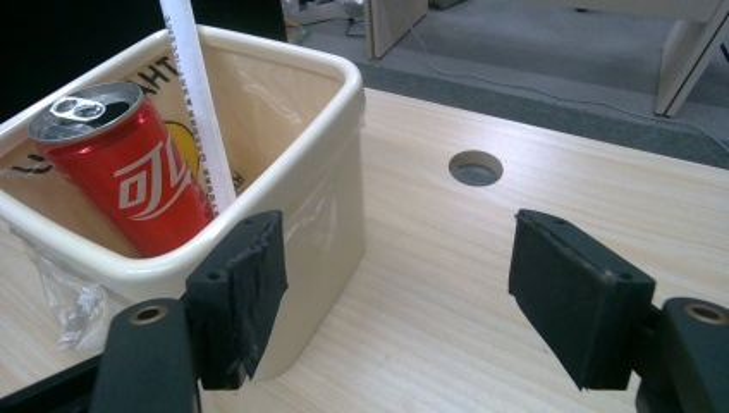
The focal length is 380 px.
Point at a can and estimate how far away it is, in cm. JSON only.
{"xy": [100, 133], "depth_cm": 17.6}
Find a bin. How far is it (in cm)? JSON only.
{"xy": [287, 88], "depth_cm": 24.2}
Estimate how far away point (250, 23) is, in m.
1.486
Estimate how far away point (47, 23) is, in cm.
89.5
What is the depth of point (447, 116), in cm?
41.1
